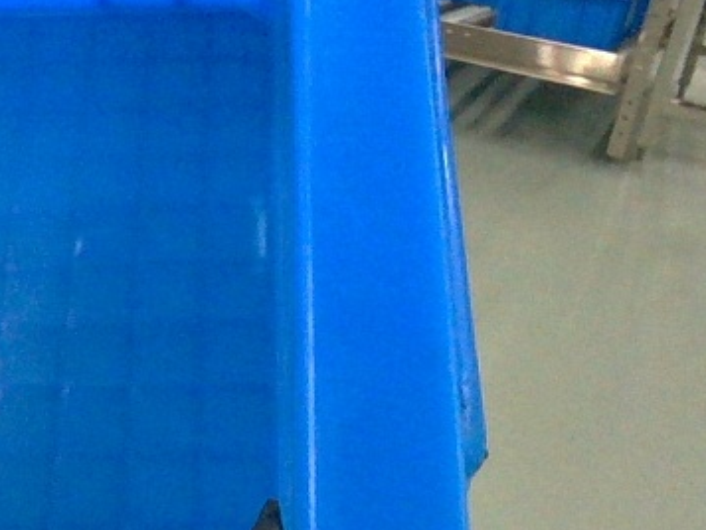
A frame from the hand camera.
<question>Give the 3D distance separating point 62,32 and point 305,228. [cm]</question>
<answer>Roughly 23.7 centimeters in a straight line.</answer>
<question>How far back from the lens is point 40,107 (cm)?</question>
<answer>The depth is 26.4 centimeters.</answer>
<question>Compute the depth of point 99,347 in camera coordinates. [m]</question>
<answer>0.237 meters, roughly.</answer>
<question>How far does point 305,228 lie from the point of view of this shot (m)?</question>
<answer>Roughly 0.080 meters.</answer>
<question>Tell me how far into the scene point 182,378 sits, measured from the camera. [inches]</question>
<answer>About 9.2 inches.</answer>
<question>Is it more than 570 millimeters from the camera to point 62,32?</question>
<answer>no</answer>
